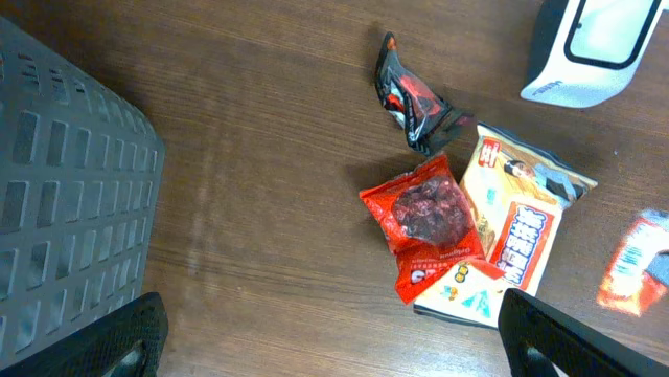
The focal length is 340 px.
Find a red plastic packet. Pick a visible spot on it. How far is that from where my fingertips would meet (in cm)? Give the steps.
Where the fingertips would meet: at (331, 309), depth ~ 9.5 cm
Red plastic packet: at (416, 204), depth ~ 35.5 cm
Forward = object depth - fingertip depth = 35.5 - 9.5 = 26.0 cm
Right of the fingertips ~ 8.6 cm
Down from the fingertips ~ -1.8 cm
Total distance = sqrt(forward**2 + right**2 + down**2) = sqrt(26.0**2 + 8.6**2 + (-1.8)**2) = 27.4 cm
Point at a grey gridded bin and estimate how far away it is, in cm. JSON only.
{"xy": [82, 148], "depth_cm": 22.2}
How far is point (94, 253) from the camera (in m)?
0.256
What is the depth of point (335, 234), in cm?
39.3
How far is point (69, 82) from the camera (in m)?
0.211
